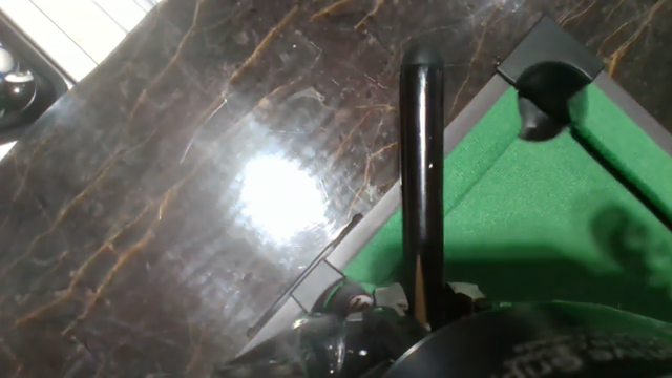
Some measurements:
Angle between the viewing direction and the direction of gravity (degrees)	5
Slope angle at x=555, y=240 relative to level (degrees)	1
